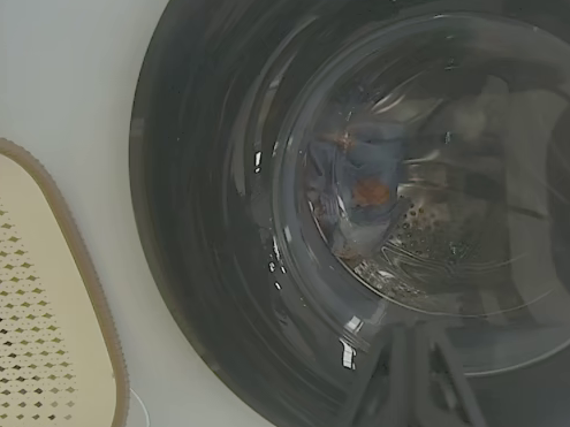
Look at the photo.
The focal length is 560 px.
How much distance separates the camera from the spot at pixel (358, 55), in inches? Digits only.
17.1
What is the distance between the spot at pixel (115, 309) and the spot at pixel (233, 257), measured point to point, in inches? Digits only.
6.0
Report the depth value at the spot at pixel (196, 135). [inches] Digits only.
17.5
What distance is the spot at pixel (327, 93) from the camera at, in inches? Digits only.
17.8
